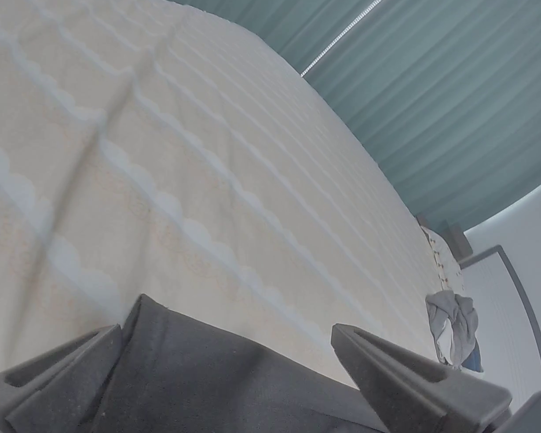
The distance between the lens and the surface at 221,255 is 16.9 centimetres.
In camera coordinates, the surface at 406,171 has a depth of 148.7 centimetres.
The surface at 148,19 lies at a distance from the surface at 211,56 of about 14.0 centimetres.
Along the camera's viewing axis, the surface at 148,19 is 29.2 centimetres out.
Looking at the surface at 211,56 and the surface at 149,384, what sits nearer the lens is the surface at 149,384.
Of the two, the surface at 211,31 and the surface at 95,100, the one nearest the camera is the surface at 95,100.
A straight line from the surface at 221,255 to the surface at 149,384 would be 10.1 centimetres long.
